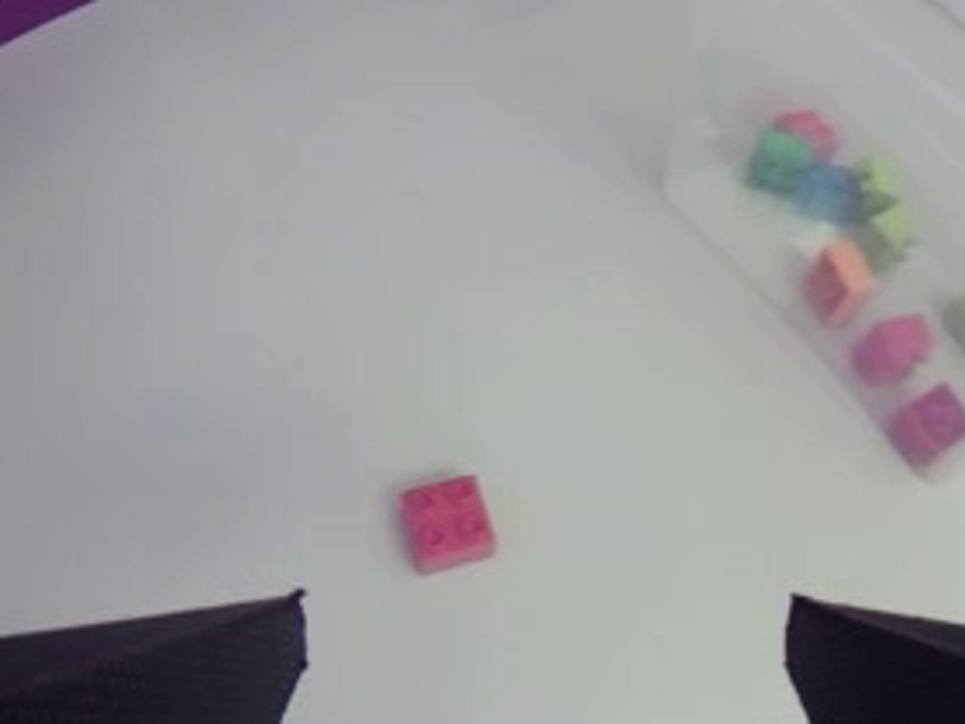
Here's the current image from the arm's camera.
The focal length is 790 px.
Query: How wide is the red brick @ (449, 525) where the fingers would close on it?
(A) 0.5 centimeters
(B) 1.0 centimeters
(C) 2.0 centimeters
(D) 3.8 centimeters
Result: D
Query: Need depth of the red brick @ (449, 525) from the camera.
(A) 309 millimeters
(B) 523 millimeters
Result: A
